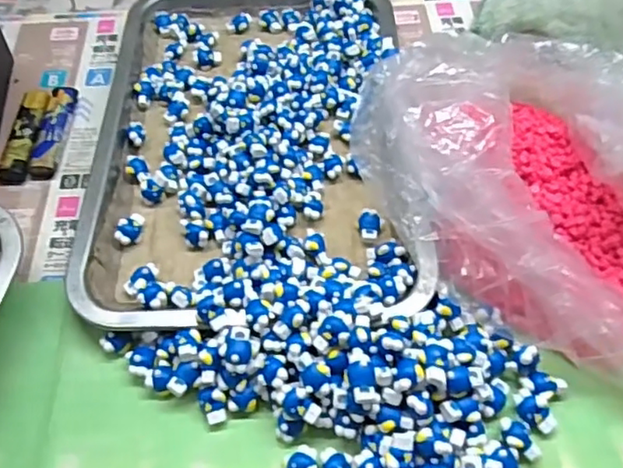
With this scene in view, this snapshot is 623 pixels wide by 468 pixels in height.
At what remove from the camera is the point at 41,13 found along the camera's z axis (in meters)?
0.50

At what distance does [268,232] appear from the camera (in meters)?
0.34

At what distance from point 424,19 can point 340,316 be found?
30.5cm

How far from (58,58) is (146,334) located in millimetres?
270

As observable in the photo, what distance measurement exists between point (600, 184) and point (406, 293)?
5.48 inches

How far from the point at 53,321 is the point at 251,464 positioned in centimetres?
14.0

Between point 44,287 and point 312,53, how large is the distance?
0.26 metres

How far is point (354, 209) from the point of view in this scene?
38.2 centimetres

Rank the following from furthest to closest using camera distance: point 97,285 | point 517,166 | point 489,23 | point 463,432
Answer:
point 489,23 → point 517,166 → point 97,285 → point 463,432

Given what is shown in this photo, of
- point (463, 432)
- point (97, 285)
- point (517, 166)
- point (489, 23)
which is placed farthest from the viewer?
point (489, 23)

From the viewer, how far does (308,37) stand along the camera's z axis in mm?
469

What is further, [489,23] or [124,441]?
[489,23]

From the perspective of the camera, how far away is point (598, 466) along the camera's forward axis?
0.996ft

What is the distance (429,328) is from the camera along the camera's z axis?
12.05 inches

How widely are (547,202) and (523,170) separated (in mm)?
26

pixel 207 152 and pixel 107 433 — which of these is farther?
pixel 207 152

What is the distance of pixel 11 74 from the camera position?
1.496 feet

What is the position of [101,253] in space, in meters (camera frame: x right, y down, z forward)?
(-0.126, 0.011, 0.352)

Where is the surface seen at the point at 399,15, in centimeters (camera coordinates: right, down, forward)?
(7.2, -18.3, 50.4)

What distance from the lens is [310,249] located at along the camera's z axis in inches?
13.91

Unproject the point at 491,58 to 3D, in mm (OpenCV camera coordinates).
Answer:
(122, -120, 417)

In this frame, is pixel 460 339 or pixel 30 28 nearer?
pixel 460 339

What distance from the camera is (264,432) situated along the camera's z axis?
0.31 metres
